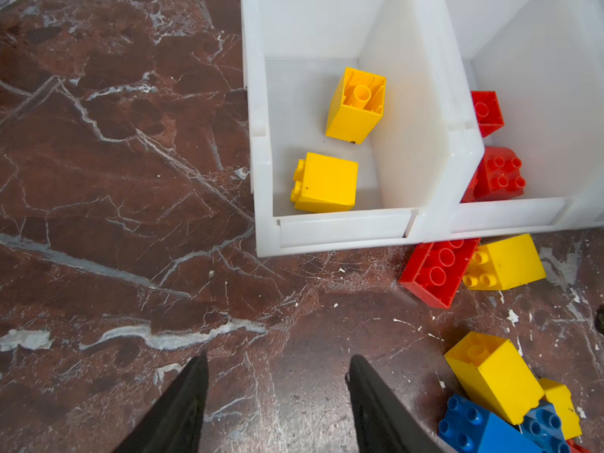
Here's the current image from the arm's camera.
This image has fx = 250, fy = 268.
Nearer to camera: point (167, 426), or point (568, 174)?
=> point (167, 426)
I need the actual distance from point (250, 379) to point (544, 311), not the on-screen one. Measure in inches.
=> 9.8
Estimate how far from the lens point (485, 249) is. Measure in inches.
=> 8.0
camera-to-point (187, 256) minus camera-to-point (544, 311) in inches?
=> -2.1
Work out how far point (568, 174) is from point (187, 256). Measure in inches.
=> 11.3
